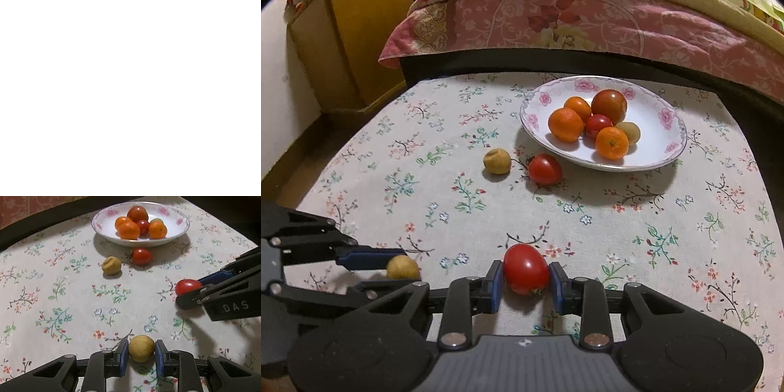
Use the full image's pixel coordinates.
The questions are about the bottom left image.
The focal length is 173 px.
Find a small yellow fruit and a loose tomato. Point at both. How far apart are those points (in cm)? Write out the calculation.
Small yellow fruit: at (140, 347), depth: about 14.0 cm
Loose tomato: at (141, 256), depth: about 24.3 cm
Difference across the image: about 10.6 cm
Depth difference = 24.3 - 14.0 = 10.3 cm
Distance = sqrt(difference across the image^2 + depth difference^2) = sqrt(10.6^2 + 10.3^2) = 14.8 cm
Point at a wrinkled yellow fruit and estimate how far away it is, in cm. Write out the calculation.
Position in the image: (110, 266)
Edge pixels: (101, 268), (121, 263)
Apparent span = sqrt((121 - 101)^2 + (268 - 263)^2) = 21 px
Actual span: about 2.8 cm
Depth = focal length * actual span / apparent span = 173 * 2.8 / 21 = 23.1 cm
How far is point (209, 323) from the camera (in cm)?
19.6
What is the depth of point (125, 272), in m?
0.245
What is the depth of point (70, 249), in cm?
27.9
